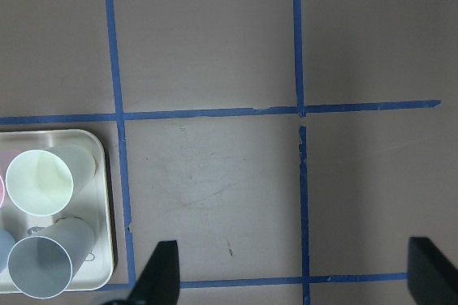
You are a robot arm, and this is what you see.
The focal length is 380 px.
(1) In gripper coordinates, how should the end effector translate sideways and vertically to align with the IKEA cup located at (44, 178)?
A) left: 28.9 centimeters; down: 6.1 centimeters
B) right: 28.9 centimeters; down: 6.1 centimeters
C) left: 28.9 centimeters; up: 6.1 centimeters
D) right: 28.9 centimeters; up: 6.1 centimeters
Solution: A) left: 28.9 centimeters; down: 6.1 centimeters
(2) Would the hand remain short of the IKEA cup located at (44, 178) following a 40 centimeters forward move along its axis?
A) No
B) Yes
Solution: A) No
